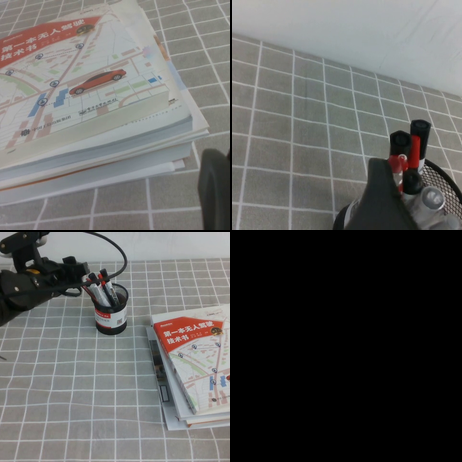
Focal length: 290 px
From where the camera stands, is the white wall at pixel (x=376, y=28) or the markers at pixel (x=408, y=143) closer?
Answer: The markers.
does the spot at (x=372, y=17) exceed 90 centimetres in distance from the camera
(Y/N)
Answer: N.
How far is the markers at pixel (x=408, y=143) away from the white wall at pixel (x=376, y=28)? Measure in cm. A rough figure will do. Spell it out.
Answer: Twenty-nine centimetres.
How far does the spot at (x=260, y=100) lie from the point of view of this shot? Measure in cm. A rough figure will do. Spell it out.
Answer: Thirty-seven centimetres.
Could you check which is nearer to the camera, the spot at (x=359, y=99) or the spot at (x=251, y=93)?
Answer: The spot at (x=251, y=93).
the spot at (x=385, y=104) vs the spot at (x=286, y=166), which is further away
Answer: The spot at (x=385, y=104).
What's the range from the camera to the spot at (x=335, y=60)? Measure in cm. A rough figure will do. Spell it out.
Answer: Forty-nine centimetres.
Distance from the spot at (x=372, y=17) to the spot at (x=260, y=100)? Measure in cm. A rough figure will do. Spell it out.
Answer: Twenty-one centimetres.
